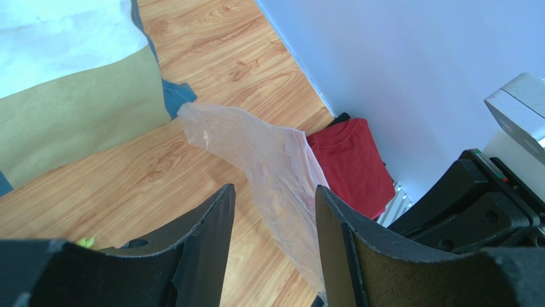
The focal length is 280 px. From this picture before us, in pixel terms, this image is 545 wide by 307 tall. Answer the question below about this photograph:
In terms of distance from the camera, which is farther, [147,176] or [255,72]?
[255,72]

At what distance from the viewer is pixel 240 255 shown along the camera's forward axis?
1.508 ft

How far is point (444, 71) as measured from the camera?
53.1 cm

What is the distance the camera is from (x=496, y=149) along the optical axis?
18.3cm

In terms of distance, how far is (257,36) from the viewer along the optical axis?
1.971 ft

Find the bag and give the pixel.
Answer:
(268, 160)

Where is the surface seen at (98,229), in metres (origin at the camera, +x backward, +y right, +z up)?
(-0.360, -0.234, -0.096)

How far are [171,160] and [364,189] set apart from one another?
0.40m

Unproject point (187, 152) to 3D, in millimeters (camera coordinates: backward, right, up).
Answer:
(-452, -145, 7)

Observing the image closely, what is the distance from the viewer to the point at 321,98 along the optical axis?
71.4cm

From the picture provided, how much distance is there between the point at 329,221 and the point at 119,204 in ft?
1.20

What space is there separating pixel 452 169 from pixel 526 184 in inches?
1.53

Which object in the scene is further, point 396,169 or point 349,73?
point 396,169

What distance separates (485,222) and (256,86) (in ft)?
1.55

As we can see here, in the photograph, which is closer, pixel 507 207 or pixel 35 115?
pixel 507 207

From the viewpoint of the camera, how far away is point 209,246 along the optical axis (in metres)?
0.09

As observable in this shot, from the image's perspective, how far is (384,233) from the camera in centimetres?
8.3

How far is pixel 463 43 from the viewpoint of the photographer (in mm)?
488
